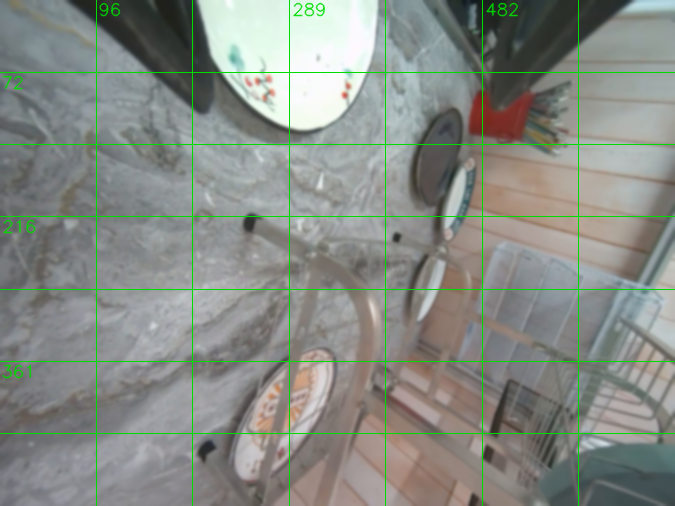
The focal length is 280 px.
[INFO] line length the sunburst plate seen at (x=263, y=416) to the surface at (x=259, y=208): 24.9cm.
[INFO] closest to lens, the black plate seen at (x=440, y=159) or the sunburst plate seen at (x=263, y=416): The sunburst plate.
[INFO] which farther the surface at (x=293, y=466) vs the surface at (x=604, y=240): The surface at (x=604, y=240).
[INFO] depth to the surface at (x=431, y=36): 40.0cm.
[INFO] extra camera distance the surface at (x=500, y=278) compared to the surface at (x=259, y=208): 41.2cm.
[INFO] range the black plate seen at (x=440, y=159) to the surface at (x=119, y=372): 54.4cm.
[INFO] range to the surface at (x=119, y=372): 21.3cm.
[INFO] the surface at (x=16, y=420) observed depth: 17.7cm.
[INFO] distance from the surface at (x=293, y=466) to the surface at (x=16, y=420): 40.1cm.
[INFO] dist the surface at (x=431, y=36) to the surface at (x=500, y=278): 51.7cm.
